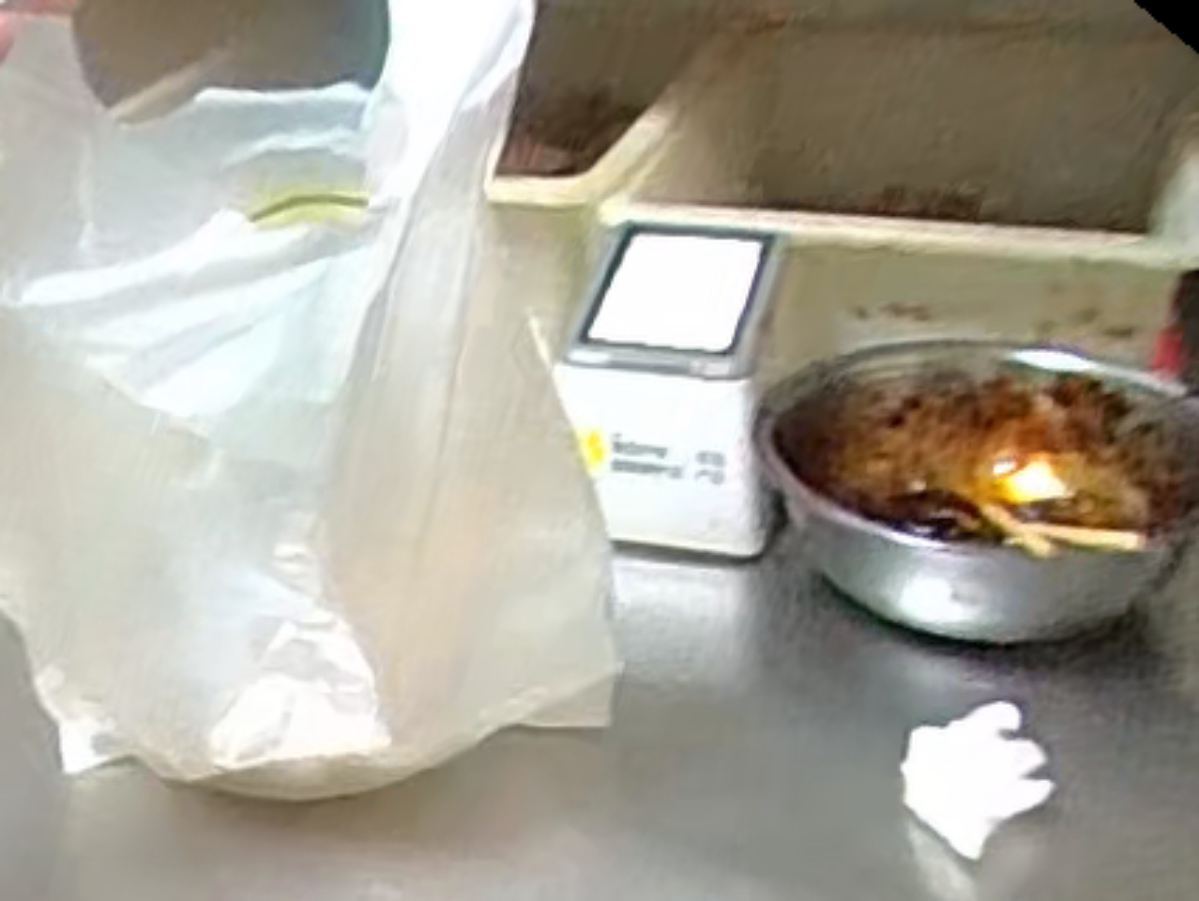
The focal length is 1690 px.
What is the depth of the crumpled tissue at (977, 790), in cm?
55.9
